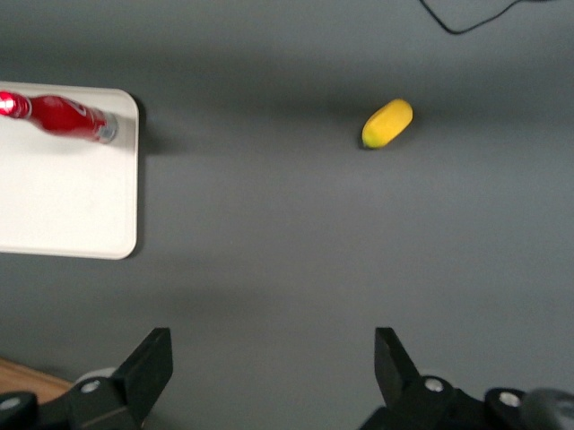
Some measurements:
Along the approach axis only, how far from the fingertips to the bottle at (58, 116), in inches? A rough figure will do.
11in.
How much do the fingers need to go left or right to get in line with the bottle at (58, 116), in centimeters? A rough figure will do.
Left by 28cm.
